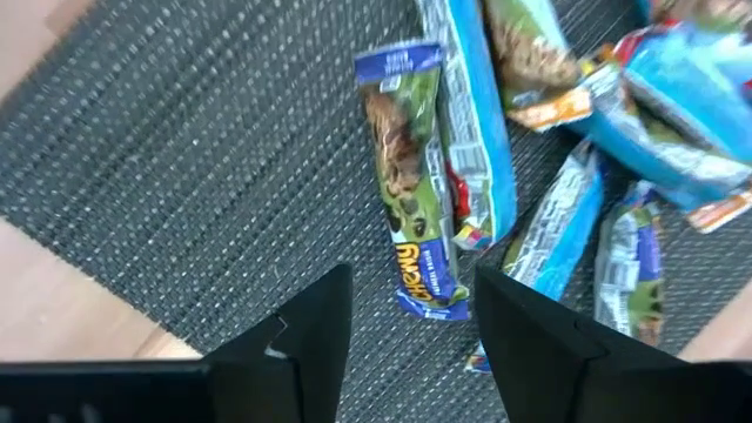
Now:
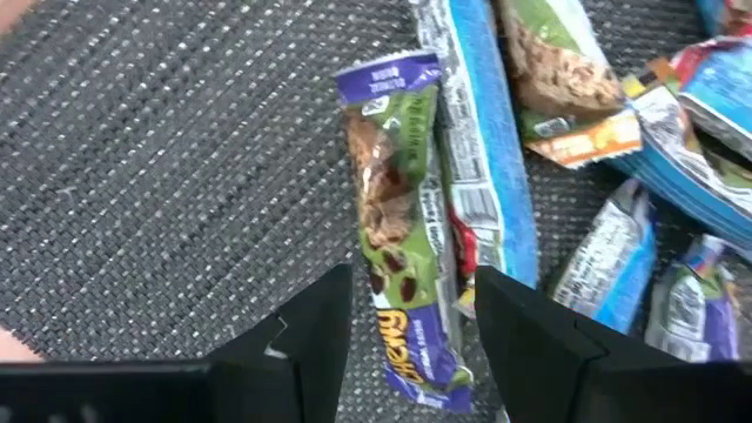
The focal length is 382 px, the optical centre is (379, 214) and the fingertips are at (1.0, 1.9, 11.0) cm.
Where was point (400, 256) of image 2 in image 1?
[413, 202]
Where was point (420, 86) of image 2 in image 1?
[426, 68]
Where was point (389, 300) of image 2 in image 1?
[405, 236]
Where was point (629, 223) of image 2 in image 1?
[583, 172]
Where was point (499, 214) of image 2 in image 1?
[488, 166]
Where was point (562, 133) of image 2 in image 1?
[533, 103]
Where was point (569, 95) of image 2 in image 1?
[538, 74]
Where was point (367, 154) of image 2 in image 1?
[385, 122]
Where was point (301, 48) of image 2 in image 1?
[325, 36]
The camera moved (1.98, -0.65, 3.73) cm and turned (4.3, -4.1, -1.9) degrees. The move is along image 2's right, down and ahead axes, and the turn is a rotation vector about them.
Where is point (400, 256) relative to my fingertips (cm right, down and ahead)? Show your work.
In image 1: (413, 202)
Lens distortion: small
With the camera's turn undone = (413, 202) rotated by (-4.3, 4.1, 1.9) degrees = (441, 232)
Disparity in x = 441 - 400 = 41 px
Pixels from centre = 441 - 379 = 62 px
Depth = (focal length * move right - pixels from centre * move ahead) / disparity = (382 * 1.98 - 62 * 3.73) / 41 = (756.36 - 231.26) / 41 = 525.1 / 41 = 12.8 cm
Right of the camera = (x - centre x) * depth / focal length = (400 - 379) * 12.8 / 382 = 0.7 cm
Down from the camera = (y - centre y) * depth / focal length = (256 - 214) * 12.8 / 382 = 1.4 cm
Offset = (right, down, depth) - fingertips = (0.7, 1.4, 12.8) - (1.0, 1.9, 11.0) = (-0.3, -0.5, 1.8) cm
Between the fingers? no
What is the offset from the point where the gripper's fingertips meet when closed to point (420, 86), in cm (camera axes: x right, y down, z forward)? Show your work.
In image 1: (426, 68)
Lens distortion: small
With the camera's turn undone = (426, 68) rotated by (-4.3, 4.1, 1.9) degrees = (457, 101)
Disparity in x = 457 - 420 = 37 px
Pixels from centre = 457 - 379 = 78 px
Depth = (focal length * move right - pixels from centre * move ahead) / disparity = (382 * 1.98 - 78 * 3.73) / 37 = (756.36 - 290.94) / 37 = 465.42 / 37 = 12.6 cm
Right of the camera = (x - centre x) * depth / focal length = (420 - 379) * 12.6 / 382 = 1.4 cm
Down from the camera = (y - centre y) * depth / focal length = (86 - 214) * 12.6 / 382 = -4.2 cm
Offset = (right, down, depth) - fingertips = (1.4, -4.2, 12.6) - (1.0, 1.9, 11.0) = (0.4, -6.1, 1.6) cm
Between the fingers? no
